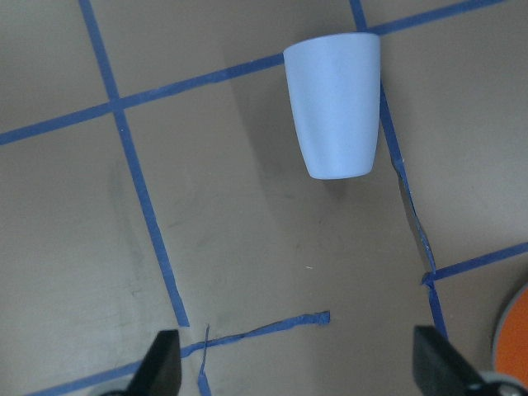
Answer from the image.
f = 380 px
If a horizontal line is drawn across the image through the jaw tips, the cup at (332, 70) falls above it.
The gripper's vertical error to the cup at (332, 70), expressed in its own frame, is 143 millimetres up.
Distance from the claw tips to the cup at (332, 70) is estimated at 205 millimetres.
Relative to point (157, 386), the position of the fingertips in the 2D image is higher.
